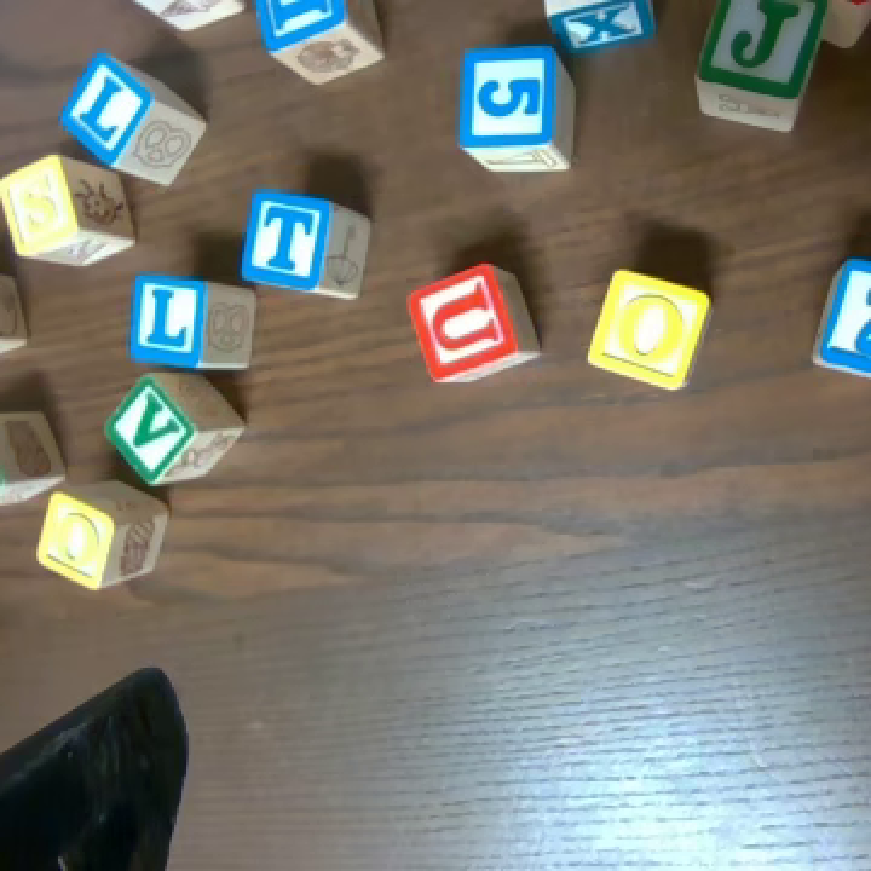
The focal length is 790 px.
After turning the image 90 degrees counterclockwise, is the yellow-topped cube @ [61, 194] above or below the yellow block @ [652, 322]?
below
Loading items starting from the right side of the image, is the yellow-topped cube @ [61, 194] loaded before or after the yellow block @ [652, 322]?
after
